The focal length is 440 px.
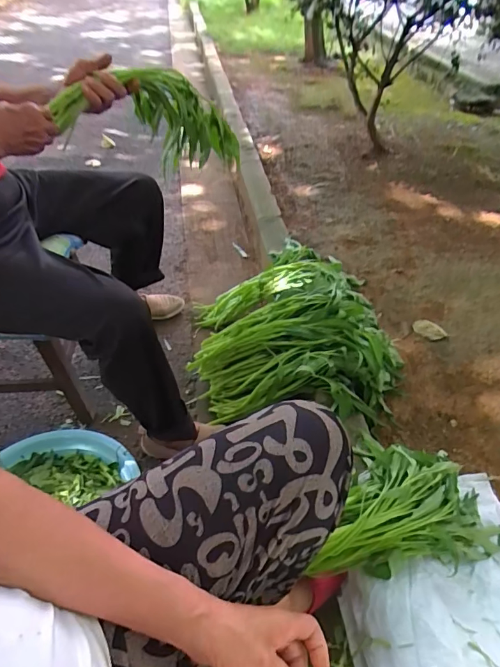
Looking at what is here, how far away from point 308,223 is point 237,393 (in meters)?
0.80

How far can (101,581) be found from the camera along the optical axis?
1.111 ft

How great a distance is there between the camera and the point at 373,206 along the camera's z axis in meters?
1.63

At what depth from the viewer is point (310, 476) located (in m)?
0.43

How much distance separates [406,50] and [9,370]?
1.68 m

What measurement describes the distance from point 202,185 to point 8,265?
1277 millimetres

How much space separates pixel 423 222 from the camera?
1616 mm

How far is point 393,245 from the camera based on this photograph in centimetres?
147.2

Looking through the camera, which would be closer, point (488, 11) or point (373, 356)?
point (373, 356)

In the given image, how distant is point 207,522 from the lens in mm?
403

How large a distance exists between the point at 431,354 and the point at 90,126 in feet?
6.24

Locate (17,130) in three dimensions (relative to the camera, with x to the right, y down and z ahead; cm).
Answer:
(-33.3, -28.9, 66.5)

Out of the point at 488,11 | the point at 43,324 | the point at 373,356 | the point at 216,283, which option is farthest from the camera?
the point at 488,11

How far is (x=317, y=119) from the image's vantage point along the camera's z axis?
2049mm

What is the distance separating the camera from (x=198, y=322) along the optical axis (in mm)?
1239

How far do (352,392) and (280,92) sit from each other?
180.6cm

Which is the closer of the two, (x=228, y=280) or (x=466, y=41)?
(x=228, y=280)

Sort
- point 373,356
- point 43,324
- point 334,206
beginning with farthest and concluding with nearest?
point 334,206, point 373,356, point 43,324

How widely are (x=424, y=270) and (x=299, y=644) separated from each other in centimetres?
120.9

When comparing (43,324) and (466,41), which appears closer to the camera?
(43,324)

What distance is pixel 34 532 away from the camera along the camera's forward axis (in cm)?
33.0

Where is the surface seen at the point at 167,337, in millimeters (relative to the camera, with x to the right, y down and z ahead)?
(-222, 14, 1194)

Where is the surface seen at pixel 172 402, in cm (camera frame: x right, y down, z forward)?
(-13.8, 12.6, 78.0)
